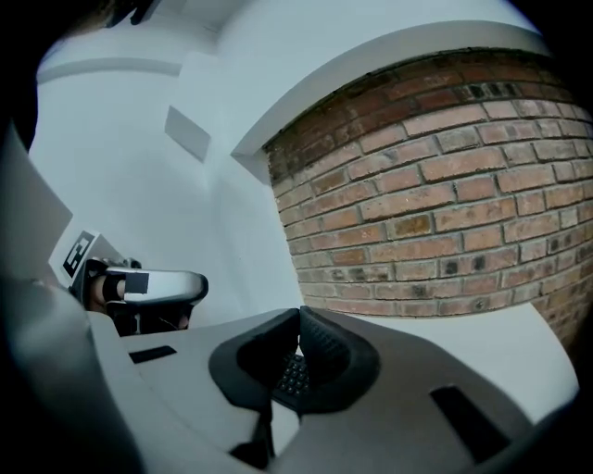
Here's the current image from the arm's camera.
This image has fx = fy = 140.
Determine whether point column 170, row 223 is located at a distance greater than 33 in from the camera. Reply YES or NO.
NO.
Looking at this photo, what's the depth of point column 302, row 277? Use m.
Point column 302, row 277 sits about 0.623 m away.
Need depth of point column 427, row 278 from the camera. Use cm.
About 31.9 cm.
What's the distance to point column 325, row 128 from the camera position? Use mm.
Its depth is about 419 mm.
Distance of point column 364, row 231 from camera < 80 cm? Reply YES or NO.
YES.
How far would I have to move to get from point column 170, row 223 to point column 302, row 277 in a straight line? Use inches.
It comes to 21.5 in.
